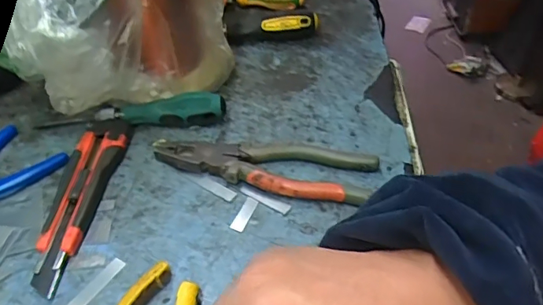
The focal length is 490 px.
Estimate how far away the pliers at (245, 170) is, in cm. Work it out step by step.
Edge pixels: (153, 143), (375, 170)
Physical size parallel to the image plane ≈ 19.6 cm
Apparent size = √((375 − 153)² + (170 − 143)²) = 224 px
Depth = focal length × physical size / apparent size = 490 × 19.6 / 224 = 42.9 cm
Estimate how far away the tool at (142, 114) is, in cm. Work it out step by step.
Edge pixels: (36, 125), (225, 113)
Physical size parallel to the image plane ≈ 18.2 cm
Apparent size = √((225 − 36)² + (125 − 113)²) = 189 px
Depth = focal length × physical size / apparent size = 490 × 18.2 / 189 = 47.2 cm
